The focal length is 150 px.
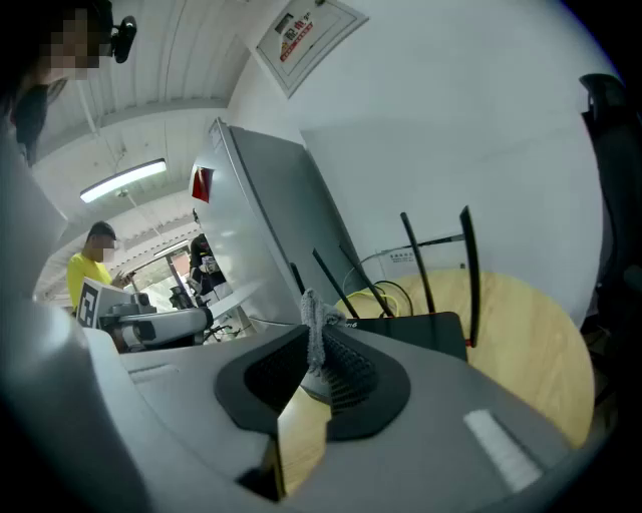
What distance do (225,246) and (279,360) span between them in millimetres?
679

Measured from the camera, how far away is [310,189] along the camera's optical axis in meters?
0.715

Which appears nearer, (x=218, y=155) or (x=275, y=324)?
(x=218, y=155)

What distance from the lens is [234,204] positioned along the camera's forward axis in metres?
0.460

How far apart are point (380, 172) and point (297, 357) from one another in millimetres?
497

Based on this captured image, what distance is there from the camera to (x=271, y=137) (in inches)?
22.46

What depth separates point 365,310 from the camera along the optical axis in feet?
1.271

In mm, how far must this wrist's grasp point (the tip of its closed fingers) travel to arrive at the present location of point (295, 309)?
417

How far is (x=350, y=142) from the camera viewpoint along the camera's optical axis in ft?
1.404

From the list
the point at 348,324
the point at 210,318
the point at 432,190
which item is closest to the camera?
the point at 210,318

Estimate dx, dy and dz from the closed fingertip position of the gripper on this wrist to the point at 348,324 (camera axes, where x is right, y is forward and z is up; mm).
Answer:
(66, 195, -99)

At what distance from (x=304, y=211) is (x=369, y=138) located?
37.3cm

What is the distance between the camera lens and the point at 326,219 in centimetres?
76.2

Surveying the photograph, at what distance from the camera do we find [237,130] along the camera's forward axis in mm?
424

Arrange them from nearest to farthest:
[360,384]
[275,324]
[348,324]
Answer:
[360,384] < [348,324] < [275,324]

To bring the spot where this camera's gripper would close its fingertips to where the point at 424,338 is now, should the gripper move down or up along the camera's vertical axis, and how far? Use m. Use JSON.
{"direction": "down", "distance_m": 0.074}

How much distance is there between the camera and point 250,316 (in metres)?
0.774

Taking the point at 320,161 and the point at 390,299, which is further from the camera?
the point at 320,161

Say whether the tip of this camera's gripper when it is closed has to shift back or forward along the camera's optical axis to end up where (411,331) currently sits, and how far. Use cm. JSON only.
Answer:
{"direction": "forward", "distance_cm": 9.9}

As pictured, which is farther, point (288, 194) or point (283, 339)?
point (288, 194)

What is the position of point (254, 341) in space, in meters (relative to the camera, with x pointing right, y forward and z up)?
(-0.037, 0.074, -0.050)

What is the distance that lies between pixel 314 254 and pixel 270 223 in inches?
9.24

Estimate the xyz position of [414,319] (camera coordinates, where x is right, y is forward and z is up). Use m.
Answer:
(0.163, 0.225, -0.115)

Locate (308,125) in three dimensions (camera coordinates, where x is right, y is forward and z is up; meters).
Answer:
(-0.048, 0.491, 0.501)

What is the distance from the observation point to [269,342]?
74 mm

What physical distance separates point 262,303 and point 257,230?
1.101 feet

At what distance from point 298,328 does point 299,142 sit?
0.999m
